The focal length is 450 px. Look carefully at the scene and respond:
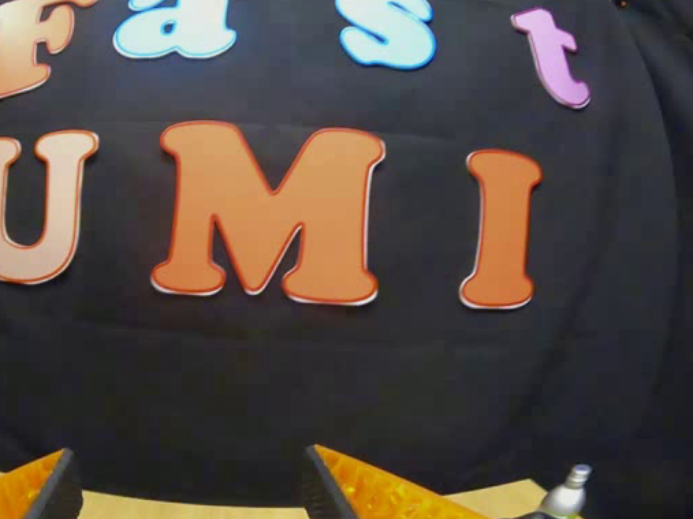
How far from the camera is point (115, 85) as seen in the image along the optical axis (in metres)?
0.673

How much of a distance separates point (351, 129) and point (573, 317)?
1.888ft

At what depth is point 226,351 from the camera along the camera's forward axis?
706 millimetres

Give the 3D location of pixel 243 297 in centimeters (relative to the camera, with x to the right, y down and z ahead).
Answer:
(-16.4, 7.0, 70.7)

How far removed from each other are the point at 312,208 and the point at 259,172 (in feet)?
0.354

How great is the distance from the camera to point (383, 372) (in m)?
0.742

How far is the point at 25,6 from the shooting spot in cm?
64.2

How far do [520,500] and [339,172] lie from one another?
75.6 cm

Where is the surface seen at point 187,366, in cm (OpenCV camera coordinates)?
(-25.8, 20.9, 69.9)

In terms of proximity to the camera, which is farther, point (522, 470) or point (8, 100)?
point (522, 470)

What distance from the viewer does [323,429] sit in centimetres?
73.2

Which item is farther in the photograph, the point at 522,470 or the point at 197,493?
the point at 522,470

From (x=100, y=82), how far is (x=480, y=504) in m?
1.122

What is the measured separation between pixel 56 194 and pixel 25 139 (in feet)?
0.510

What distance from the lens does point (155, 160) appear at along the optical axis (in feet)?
2.248

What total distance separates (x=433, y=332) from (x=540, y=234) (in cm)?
28.6

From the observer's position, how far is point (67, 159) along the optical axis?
2.176 feet

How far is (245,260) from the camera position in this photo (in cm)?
70.4

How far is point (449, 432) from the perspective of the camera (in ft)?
2.516

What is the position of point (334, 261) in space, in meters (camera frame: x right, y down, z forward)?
(-0.019, 0.004, 0.722)
